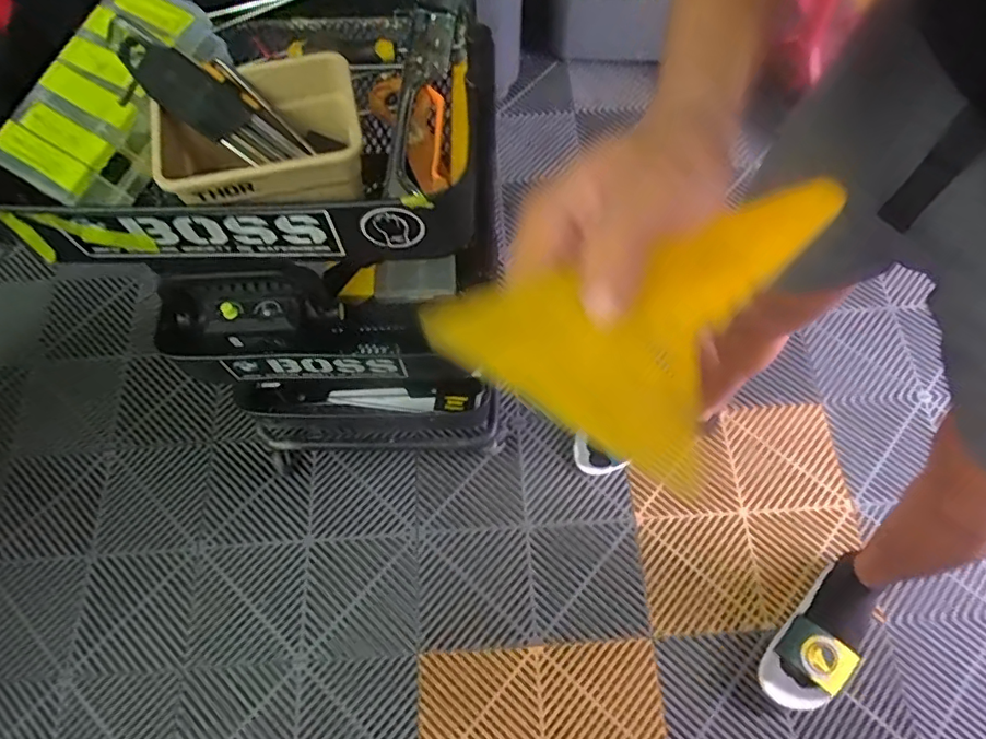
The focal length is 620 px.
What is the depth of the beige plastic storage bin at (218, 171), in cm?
51.7
